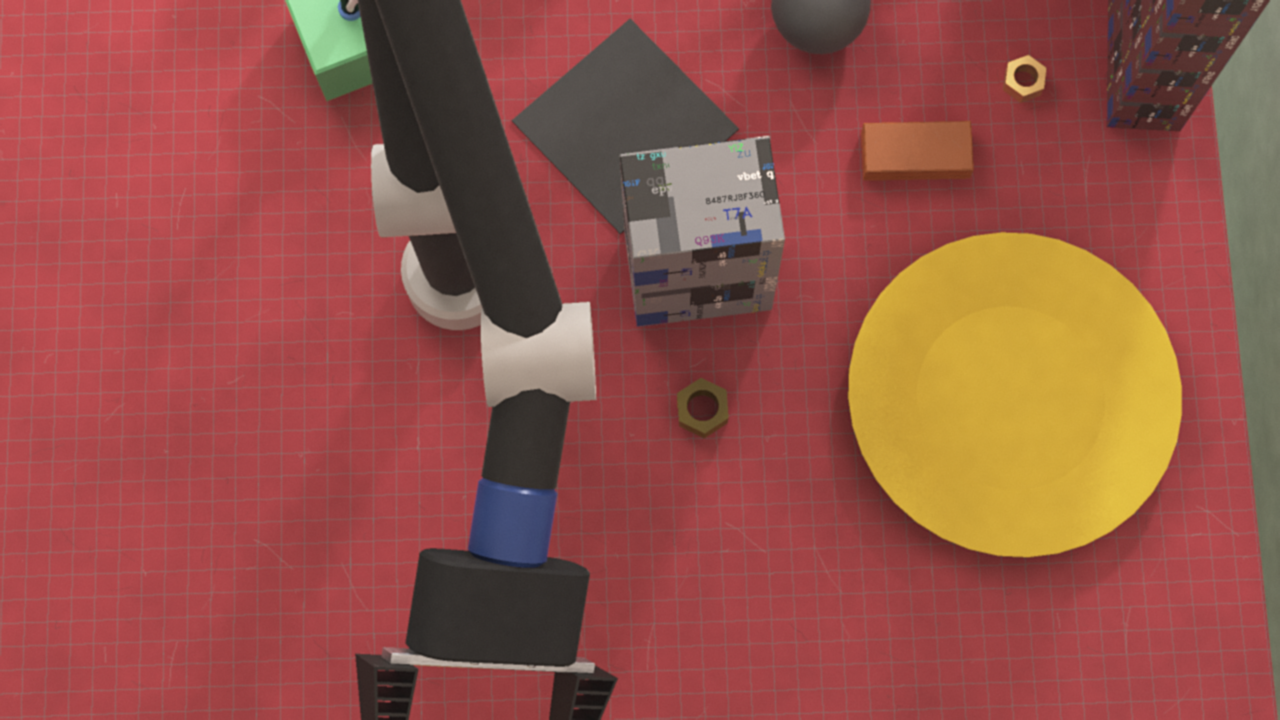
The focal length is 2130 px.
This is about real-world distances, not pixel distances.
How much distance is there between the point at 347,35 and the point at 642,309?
0.882 ft

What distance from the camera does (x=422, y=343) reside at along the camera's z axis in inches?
55.55

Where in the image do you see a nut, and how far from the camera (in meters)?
(1026, 67), 1.444 meters

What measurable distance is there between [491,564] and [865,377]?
0.35 metres

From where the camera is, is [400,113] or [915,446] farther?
[915,446]

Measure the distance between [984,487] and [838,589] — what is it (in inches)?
4.56

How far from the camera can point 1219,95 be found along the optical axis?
219.1 centimetres

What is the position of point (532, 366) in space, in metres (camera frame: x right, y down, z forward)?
(-0.057, 0.003, 1.125)

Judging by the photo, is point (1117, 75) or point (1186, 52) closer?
point (1186, 52)

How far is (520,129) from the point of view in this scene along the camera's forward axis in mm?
1443

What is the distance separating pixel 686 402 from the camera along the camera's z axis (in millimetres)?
1382

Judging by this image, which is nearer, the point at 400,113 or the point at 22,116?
the point at 400,113

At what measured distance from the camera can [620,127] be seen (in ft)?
4.73

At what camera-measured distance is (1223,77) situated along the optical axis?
7.132ft

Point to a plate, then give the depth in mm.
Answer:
(1015, 394), 1394 mm

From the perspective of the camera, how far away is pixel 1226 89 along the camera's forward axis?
2164mm

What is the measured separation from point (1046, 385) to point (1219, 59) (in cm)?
23.6

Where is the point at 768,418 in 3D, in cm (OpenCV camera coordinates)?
(8.4, 3.8, 139.6)

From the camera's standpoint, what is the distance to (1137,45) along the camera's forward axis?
4.434 feet
